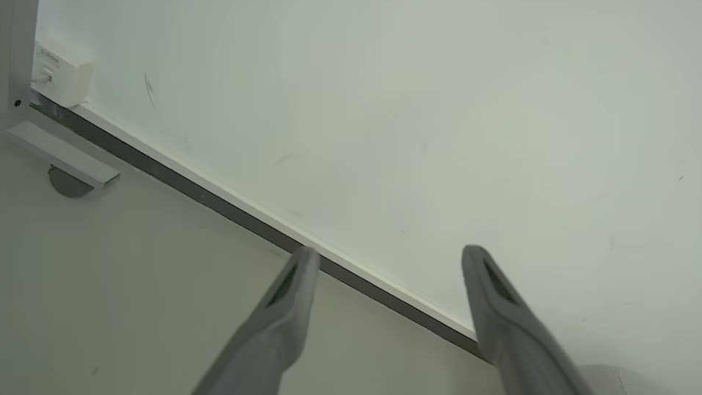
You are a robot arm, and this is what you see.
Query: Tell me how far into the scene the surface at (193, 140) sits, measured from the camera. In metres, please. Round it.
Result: 0.71 metres or so.
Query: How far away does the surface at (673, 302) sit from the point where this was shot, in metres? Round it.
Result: Around 0.69 metres.
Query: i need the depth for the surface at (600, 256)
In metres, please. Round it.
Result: 0.67 metres or so.
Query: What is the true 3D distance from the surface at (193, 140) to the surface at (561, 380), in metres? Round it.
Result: roughly 0.75 metres
